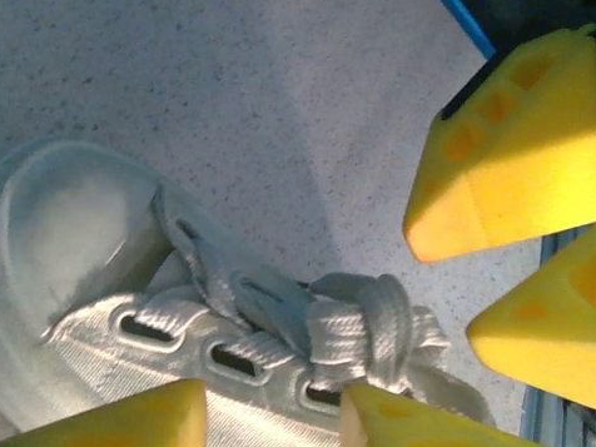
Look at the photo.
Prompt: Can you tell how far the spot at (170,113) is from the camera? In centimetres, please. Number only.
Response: 25.7

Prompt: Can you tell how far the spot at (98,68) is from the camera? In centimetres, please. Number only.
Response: 23.8

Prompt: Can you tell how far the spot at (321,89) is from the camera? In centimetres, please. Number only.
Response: 35.5

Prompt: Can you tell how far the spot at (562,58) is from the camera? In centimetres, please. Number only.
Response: 11.7

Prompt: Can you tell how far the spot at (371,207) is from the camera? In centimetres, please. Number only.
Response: 34.1

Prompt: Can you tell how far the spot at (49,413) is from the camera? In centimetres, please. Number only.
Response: 14.4

